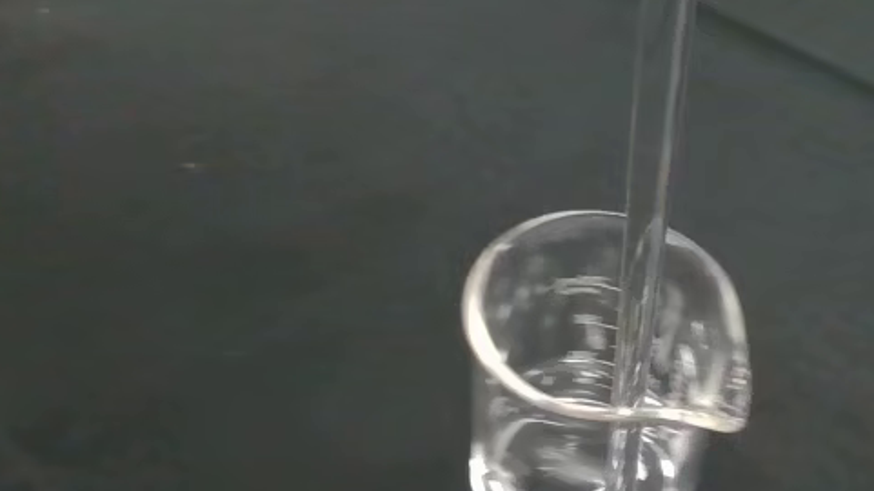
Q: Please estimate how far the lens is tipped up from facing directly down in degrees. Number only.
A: 44
